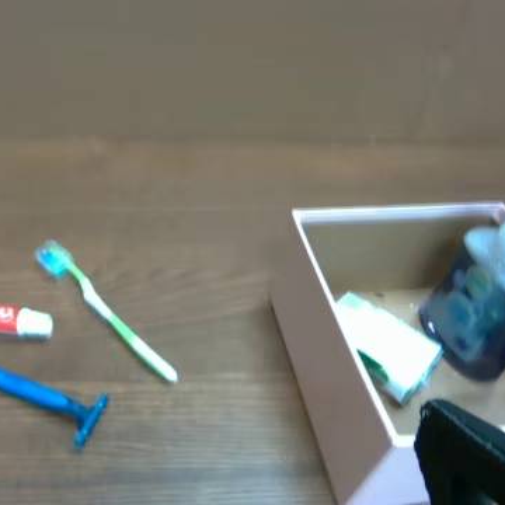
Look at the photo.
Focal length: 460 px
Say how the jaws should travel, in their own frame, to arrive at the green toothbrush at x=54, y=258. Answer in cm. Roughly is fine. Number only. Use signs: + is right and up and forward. [-14, -12, 31]
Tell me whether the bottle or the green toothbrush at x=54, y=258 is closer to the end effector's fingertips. bottle
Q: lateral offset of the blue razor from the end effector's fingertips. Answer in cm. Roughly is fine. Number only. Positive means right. -14
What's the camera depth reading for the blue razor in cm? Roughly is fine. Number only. 33
